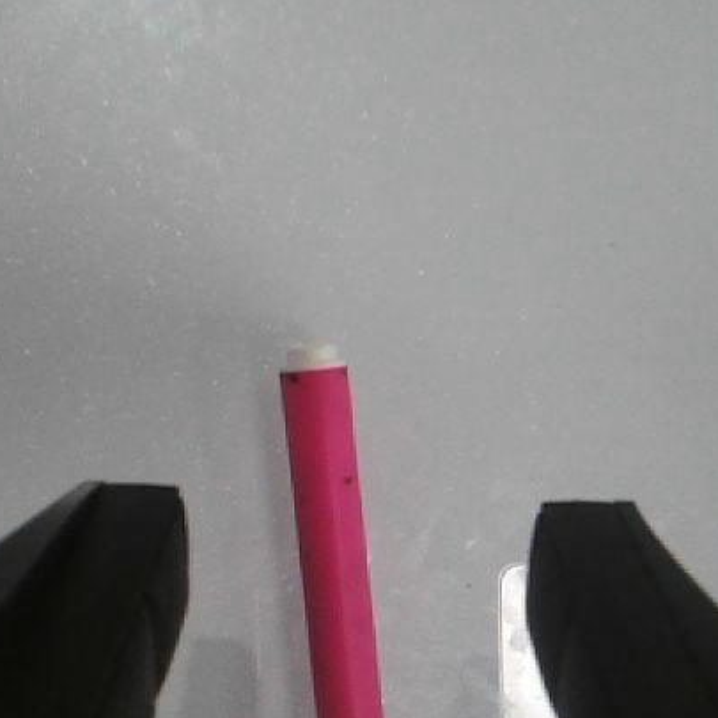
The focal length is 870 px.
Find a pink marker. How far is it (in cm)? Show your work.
Location: (314, 376)
Endpoints: (303, 587), (368, 580)
Size in the image = sqrt((368 - 303)**2 + (587 - 580)**2) = 65 px
Physical size ~ 1.5 cm
Distance = focal length * physical size / size in the image = 870 * 1.5 / 65 = 20.1 cm
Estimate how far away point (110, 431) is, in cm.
20.3
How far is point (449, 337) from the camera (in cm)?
21.6
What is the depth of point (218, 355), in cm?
20.8
